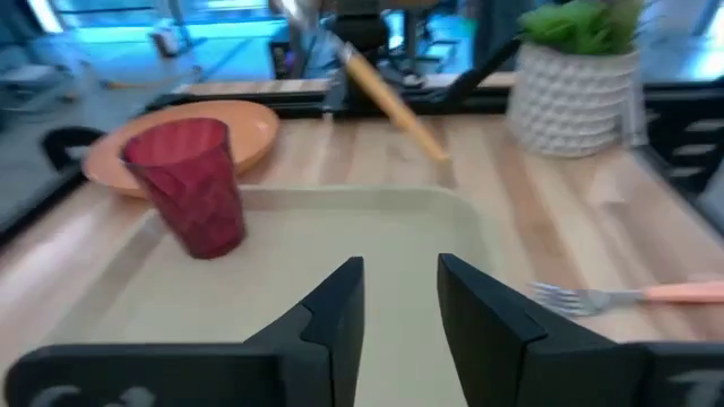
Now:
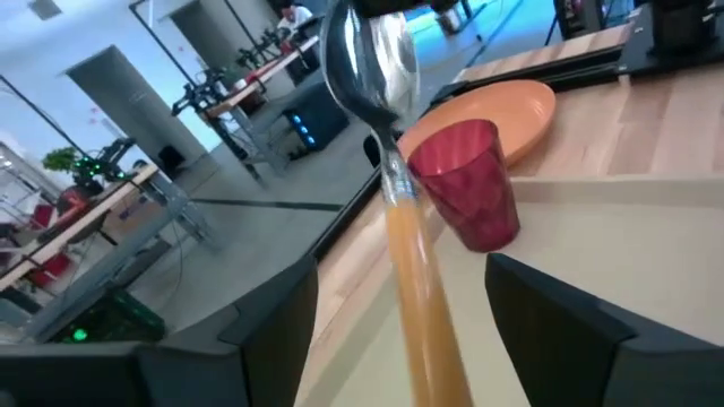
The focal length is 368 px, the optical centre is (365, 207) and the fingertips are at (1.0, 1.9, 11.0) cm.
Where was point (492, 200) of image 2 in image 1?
[221, 201]
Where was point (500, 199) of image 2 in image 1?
[229, 201]
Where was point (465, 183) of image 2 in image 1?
[192, 178]
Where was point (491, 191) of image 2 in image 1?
[220, 191]
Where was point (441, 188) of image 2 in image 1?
[163, 181]
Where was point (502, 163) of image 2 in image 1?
[233, 165]
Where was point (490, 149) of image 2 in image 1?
[222, 145]
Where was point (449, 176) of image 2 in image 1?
[174, 169]
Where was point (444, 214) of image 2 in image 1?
[164, 214]
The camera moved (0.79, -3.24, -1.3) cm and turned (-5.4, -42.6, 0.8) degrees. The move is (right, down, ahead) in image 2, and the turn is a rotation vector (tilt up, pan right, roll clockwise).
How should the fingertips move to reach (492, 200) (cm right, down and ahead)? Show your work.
In image 1: (221, 201)
Lens distortion: small
Corrected for the turn = (221, 201) rotated by (5.4, 42.6, -0.8) degrees = (508, 164)
Disparity in y = 164 − 200 = -36 px
Pixels from centre = 164 − 207 = -43 px
Depth = (focal length × move down − pixels from centre × move ahead) / disparity = (368 × (-3.24) − (-43) × (-1.3)) / (-36) = (-1192.32 − 55.9) / (-36) = -1248.22 / (-36) = 34.7 cm
Right of the camera = (x − centre x) × depth / focal length = (492 − 365) × 34.7 / 368 = 12.0 cm
Down from the camera = (y − centre y) × depth / focal length = (200 − 207) × 34.7 / 368 = -0.7 cm
Offset = (right, down, depth) − fingertips = (12.0, -0.7, 34.7) − (1.0, 1.9, 11.0) = (11.0, -2.6, 23.7) cm
If I closed now, would that point be between the fingertips? no
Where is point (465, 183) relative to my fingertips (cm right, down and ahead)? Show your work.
In image 1: (192, 178)
Lens distortion: small
Corrected for the turn = (192, 178) rotated by (5.4, 42.6, -0.8) degrees = (480, 144)
Disparity in y = 144 − 183 = -39 px
Pixels from centre = 144 − 207 = -63 px
Depth = (focal length × move down − pixels from centre × move ahead) / disparity = (368 × (-3.24) − (-63) × (-1.3)) / (-39) = (-1192.32 − 81.9) / (-39) = -1274.22 / (-39) = 32.7 cm
Right of the camera = (x − centre x) × depth / focal length = (465 − 365) × 32.7 / 368 = 8.9 cm
Down from the camera = (y − centre y) × depth / focal length = (183 − 207) × 32.7 / 368 = -2.1 cm
Offset = (right, down, depth) − fingertips = (8.9, -2.1, 32.7) − (1.0, 1.9, 11.0) = (7.9, -4.0, 21.7) cm
If I closed now, would that point be between the fingertips? no
